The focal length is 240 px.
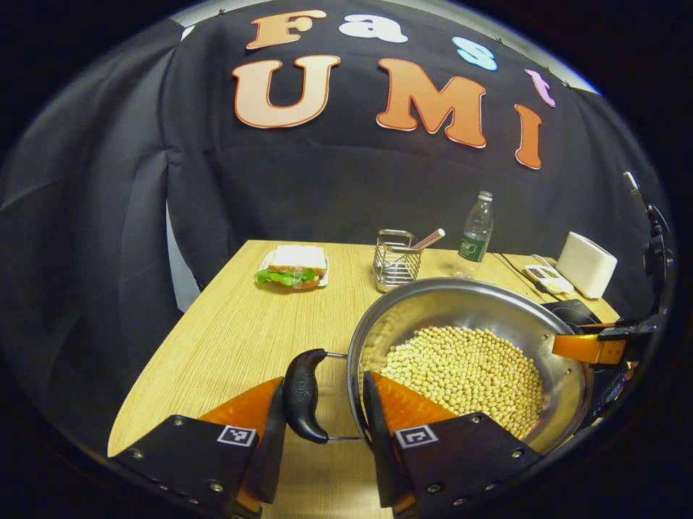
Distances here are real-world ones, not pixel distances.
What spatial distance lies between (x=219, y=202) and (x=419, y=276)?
2.223 feet

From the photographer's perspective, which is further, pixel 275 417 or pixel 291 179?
pixel 291 179

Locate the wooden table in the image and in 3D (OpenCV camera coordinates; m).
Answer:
(237, 324), at (-0.154, 0.107, 0.291)

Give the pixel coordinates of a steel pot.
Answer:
(460, 290)

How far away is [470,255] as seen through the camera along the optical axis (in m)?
0.467

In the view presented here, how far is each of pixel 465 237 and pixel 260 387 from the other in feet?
1.658

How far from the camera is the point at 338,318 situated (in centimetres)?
34.4

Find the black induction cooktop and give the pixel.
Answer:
(572, 311)

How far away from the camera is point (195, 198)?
619mm

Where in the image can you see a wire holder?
(395,264)

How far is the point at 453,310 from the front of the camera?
0.250 meters

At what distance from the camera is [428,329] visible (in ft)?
0.789

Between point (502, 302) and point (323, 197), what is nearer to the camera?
point (502, 302)

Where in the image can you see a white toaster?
(585, 264)

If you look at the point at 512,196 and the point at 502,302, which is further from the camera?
the point at 512,196

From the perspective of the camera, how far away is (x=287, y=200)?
66.9cm

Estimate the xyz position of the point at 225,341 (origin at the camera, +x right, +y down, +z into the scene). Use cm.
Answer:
(-15.7, 12.3, 25.6)

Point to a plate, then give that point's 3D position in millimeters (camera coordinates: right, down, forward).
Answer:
(323, 281), at (-42, 47, 428)

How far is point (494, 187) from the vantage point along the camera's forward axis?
2.122ft

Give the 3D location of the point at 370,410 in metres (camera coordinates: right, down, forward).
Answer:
(0.014, 0.085, 0.092)

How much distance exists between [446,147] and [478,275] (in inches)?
17.30

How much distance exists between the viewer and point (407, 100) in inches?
19.94

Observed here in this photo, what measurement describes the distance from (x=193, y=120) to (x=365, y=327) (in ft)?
2.729
